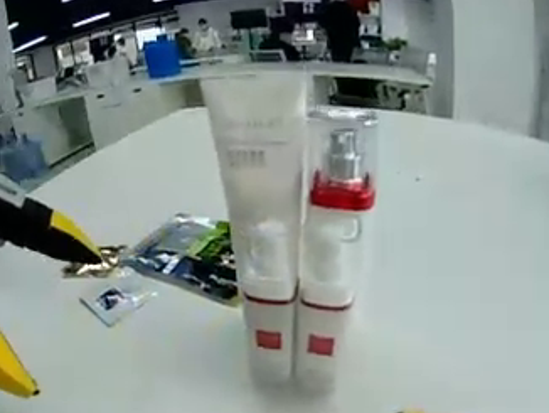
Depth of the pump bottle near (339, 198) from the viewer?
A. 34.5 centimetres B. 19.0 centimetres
B.
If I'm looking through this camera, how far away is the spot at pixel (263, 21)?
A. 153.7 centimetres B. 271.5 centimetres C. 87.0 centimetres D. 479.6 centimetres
D.
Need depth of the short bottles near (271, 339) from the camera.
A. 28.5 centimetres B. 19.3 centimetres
B.
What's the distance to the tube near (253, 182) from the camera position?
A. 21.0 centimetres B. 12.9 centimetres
A.
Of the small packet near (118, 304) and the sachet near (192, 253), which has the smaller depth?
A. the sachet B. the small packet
B.
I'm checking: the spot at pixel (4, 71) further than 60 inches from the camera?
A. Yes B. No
A.
